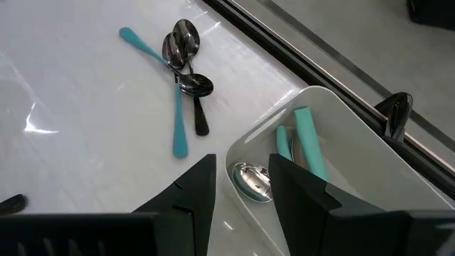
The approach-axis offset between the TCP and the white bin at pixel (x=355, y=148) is 0.12 m.
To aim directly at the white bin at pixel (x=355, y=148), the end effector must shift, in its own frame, down.
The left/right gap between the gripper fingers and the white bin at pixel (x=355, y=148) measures 0.12 m right.
